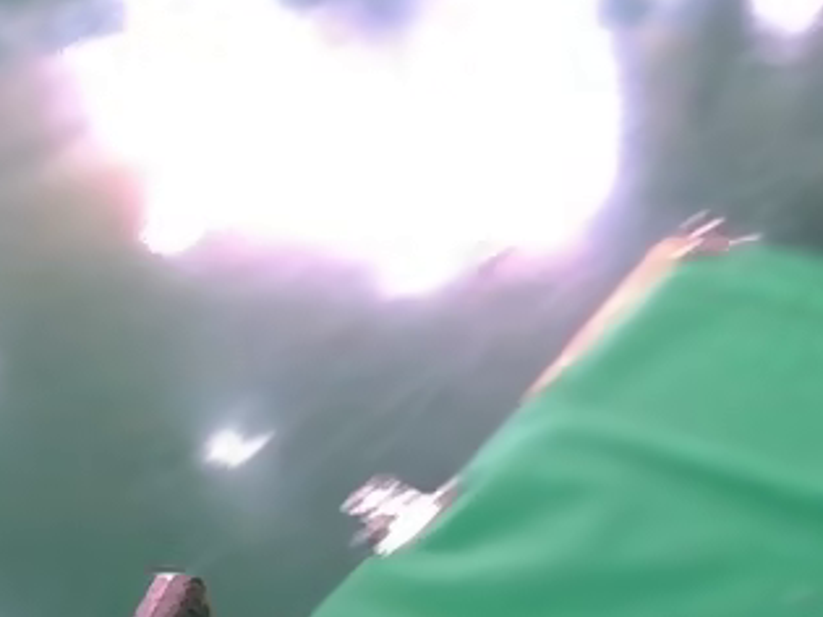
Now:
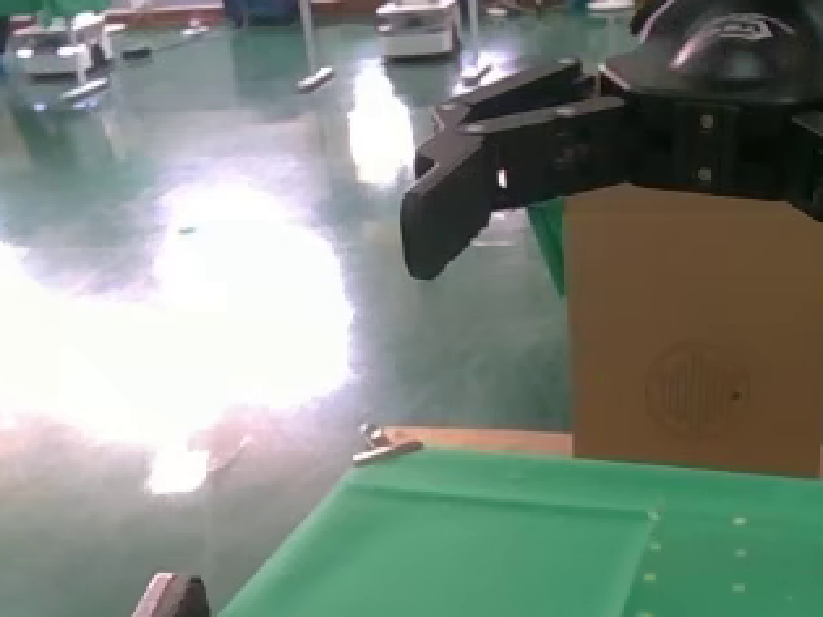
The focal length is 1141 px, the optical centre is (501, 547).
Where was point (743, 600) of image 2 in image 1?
out of view
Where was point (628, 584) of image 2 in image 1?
out of view
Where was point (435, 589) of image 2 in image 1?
[762, 391]
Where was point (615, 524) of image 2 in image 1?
out of view
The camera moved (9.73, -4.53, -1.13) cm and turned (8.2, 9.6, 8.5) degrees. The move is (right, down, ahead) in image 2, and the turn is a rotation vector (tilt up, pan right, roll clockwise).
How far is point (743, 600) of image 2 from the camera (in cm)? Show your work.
Same point in image 1: out of view, so can't triangulate
Depth: about 93.3 cm
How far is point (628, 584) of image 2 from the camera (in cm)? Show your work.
Same point in image 1: out of view, so can't triangulate
Depth: about 94.9 cm
